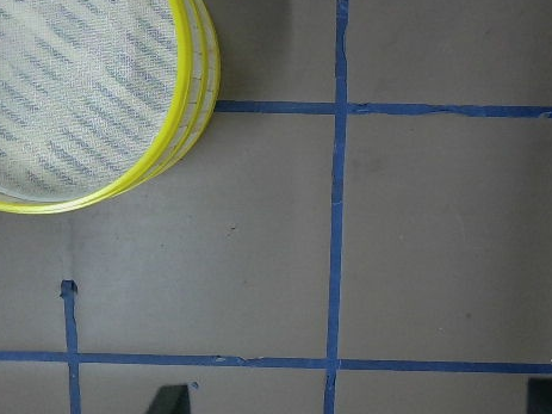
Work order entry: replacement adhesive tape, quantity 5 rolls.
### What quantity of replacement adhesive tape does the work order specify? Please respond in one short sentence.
The work order specifies 5 rolls of replacement adhesive tape.

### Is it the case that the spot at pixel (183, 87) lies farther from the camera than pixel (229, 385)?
nope

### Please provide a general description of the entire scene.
The photograph shows a grey surface marked with intersecting strips of blue tape. A round object with pale, patterned mesh and a bright yellow rim occupies the upper left corner. Two dark shapes, probably the tips of the gripper, are visible along the bottom edge.

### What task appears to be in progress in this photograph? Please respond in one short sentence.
The gripper appears to be positioned over a taped surface near a round mesh object, but the exact task is not clear.

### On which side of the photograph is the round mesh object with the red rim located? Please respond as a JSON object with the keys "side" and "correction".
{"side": "left", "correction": "The rim of the round mesh object is yellow, not red."}

